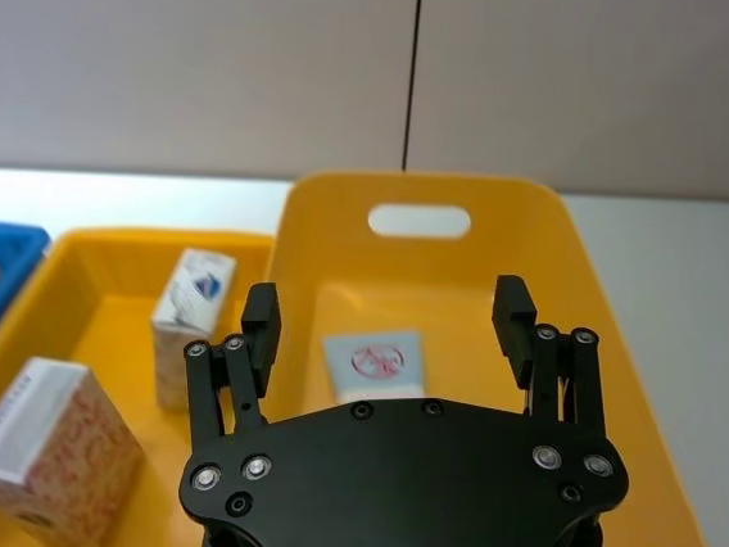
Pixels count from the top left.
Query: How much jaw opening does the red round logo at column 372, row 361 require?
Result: 3.9 centimetres
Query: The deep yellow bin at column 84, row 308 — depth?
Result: 41.0 centimetres
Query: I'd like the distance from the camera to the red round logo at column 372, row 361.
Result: 38.2 centimetres
